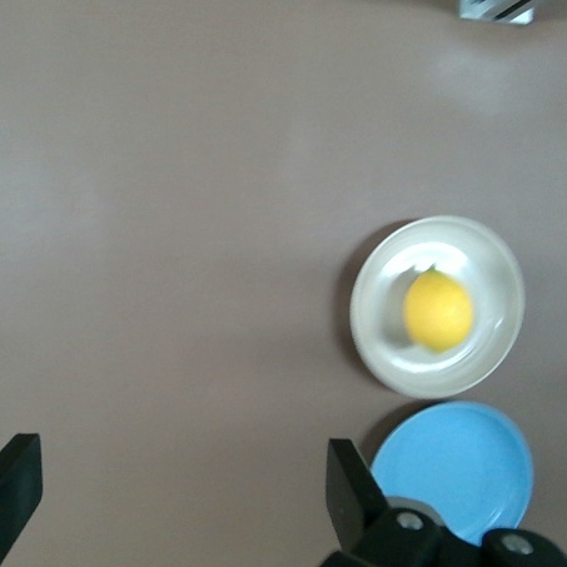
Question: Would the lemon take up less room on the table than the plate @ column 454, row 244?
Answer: yes

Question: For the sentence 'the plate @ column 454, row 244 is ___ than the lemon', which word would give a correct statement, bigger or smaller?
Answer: bigger

